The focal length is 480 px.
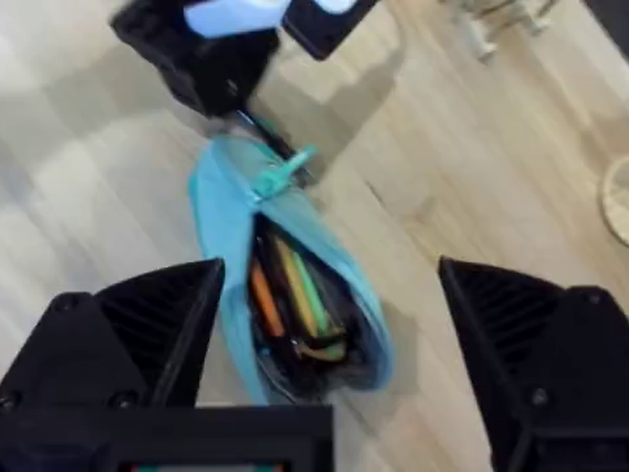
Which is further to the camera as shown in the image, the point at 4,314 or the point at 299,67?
the point at 299,67

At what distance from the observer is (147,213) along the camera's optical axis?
40.4cm

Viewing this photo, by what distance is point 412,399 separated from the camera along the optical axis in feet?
1.367

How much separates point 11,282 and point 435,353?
0.355 m

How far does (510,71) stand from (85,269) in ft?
1.429

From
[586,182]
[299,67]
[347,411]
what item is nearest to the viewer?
[347,411]

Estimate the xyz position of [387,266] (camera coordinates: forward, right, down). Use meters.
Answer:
(0.429, 0.065, 0.028)

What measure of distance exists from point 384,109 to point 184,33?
210 millimetres

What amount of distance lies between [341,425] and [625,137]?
40.6 cm

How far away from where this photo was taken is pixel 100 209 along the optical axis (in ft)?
1.307

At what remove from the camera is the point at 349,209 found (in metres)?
0.431

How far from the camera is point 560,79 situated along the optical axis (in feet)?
1.585

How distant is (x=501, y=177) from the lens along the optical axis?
458 millimetres

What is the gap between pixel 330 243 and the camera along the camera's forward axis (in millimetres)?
331

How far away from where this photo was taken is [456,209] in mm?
447

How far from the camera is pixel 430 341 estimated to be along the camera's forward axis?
1.398 ft

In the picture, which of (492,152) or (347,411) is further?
(492,152)

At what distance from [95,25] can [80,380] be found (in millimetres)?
395

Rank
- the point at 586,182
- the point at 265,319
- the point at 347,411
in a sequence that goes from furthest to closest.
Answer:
the point at 586,182, the point at 347,411, the point at 265,319

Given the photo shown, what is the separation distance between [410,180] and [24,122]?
1.096 ft

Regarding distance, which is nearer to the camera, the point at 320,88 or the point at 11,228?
the point at 11,228

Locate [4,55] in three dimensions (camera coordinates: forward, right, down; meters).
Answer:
(0.403, -0.258, -0.151)

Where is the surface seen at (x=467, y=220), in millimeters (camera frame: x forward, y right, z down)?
(447, 143, -14)
